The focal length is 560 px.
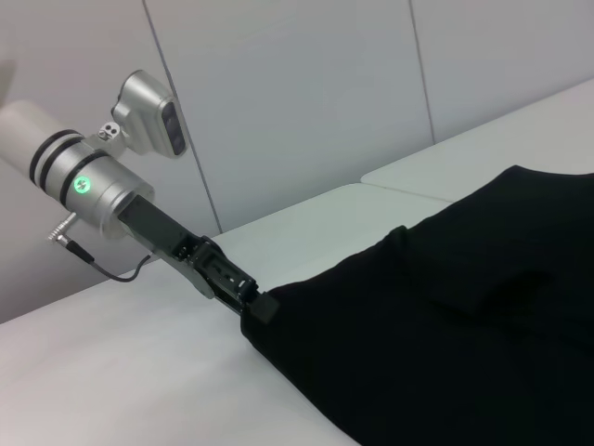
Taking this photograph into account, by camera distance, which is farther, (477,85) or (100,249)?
(477,85)

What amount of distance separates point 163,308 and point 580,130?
616 mm

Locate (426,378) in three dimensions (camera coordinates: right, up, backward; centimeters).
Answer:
(8.2, -10.2, -37.4)

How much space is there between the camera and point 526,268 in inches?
18.63

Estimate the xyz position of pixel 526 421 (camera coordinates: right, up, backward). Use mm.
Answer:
(125, -110, -317)

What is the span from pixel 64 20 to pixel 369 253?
0.489m

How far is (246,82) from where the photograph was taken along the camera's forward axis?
822 mm

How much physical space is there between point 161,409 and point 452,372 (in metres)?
0.220

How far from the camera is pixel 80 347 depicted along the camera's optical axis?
57.7 cm

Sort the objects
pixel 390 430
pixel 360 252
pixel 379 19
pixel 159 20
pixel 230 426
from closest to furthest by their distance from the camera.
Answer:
pixel 390 430 < pixel 230 426 < pixel 360 252 < pixel 159 20 < pixel 379 19

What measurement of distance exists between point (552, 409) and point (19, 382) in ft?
1.533

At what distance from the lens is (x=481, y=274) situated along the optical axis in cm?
48.4

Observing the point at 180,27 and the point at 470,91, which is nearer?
the point at 180,27

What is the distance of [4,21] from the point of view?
2.272ft

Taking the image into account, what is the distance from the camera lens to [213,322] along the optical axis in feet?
1.785

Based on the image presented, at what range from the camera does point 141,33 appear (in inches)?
29.67

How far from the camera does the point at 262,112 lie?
84.2cm

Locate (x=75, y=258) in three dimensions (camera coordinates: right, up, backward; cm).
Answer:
(-31.3, -4.8, -78.2)

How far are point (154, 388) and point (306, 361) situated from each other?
0.135 m

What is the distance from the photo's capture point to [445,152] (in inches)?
34.63

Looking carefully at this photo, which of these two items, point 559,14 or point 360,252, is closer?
point 360,252

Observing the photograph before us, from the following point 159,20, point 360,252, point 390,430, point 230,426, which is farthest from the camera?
point 159,20

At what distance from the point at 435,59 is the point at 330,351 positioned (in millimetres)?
654
